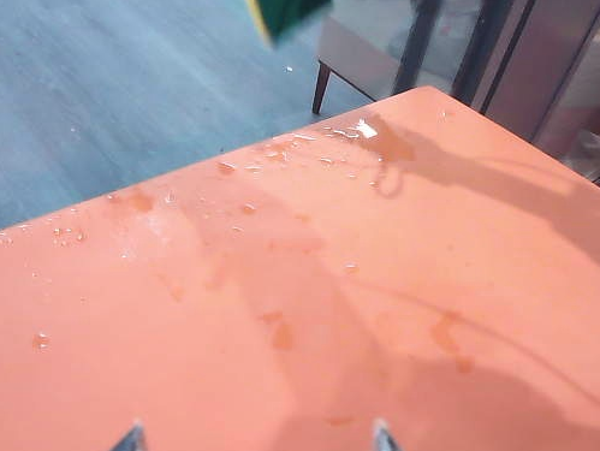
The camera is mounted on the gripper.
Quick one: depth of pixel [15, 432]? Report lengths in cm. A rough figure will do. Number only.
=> 33
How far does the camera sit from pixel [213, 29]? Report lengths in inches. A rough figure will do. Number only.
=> 89
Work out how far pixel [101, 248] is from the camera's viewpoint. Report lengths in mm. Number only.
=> 438
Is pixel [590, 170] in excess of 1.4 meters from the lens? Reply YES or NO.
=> YES
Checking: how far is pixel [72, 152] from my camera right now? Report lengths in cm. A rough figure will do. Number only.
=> 159
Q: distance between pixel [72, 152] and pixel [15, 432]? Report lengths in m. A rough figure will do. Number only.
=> 1.39
